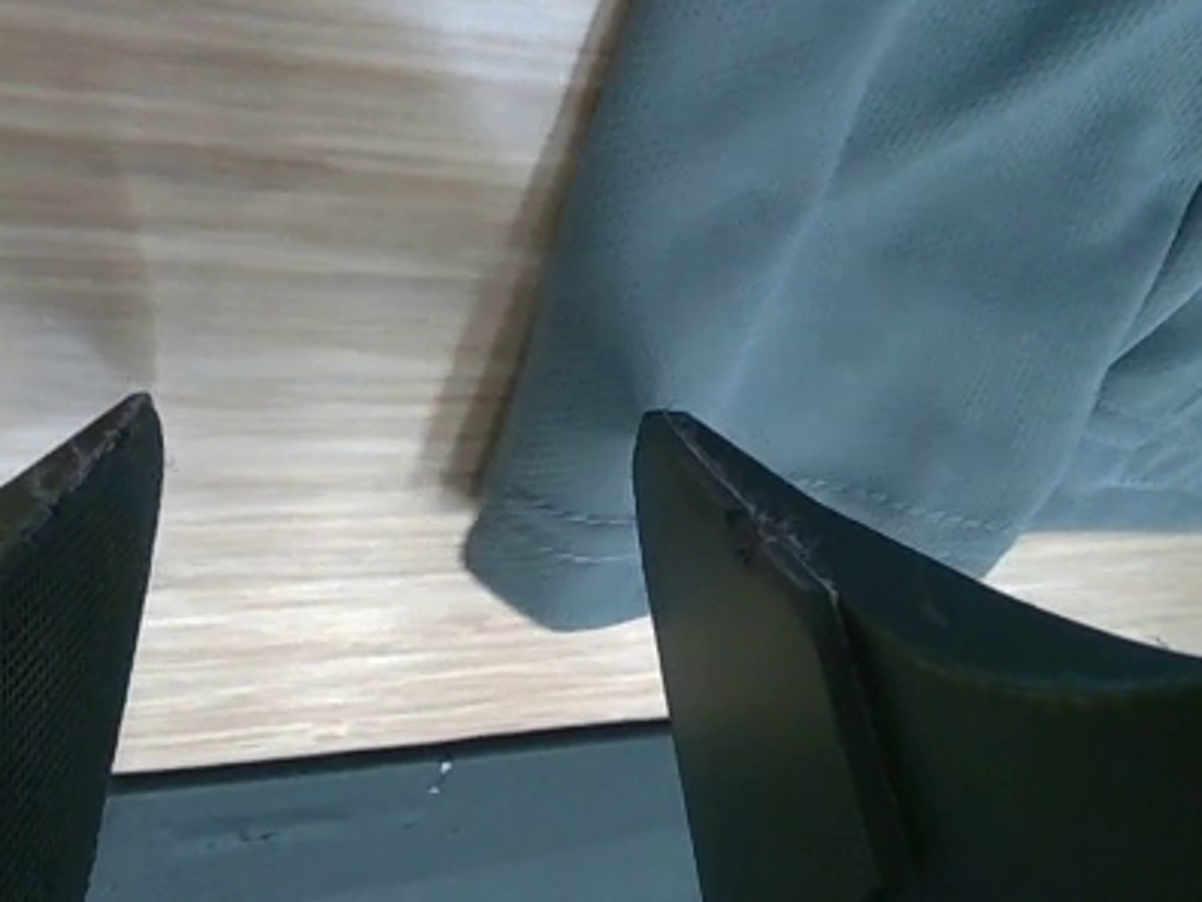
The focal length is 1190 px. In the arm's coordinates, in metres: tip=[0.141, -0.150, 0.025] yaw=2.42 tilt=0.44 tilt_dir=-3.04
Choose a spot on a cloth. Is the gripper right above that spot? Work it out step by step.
Cloth: pixel (985, 186)
Where the gripper would land: (369, 357)
Error right in the image ≈ 0.091 m
Error up in the image ≈ 0.016 m
Image right, in the arm's axes = (cos(yaw), sin(yaw)) = (cos(2.42), sin(2.42)) = (-0.751, 0.661)
Image up, in the arm's axes = (-sin(yaw), cos(yaw)) = (-0.661, -0.751)
Move = error right · image right + error up · image up = 0.091 · (-0.751, 0.661) + 0.016 · (-0.661, -0.751) = (-0.079, 0.048) m
Goal = tip + move = (0.141, -0.150) + (-0.079, 0.048) = (0.062, -0.102) m
Length of the move = √((-0.079)² + 0.048²) = 0.092 m
Lined up (within 0.02 m)? 0.092 ≥ 0.02, so no
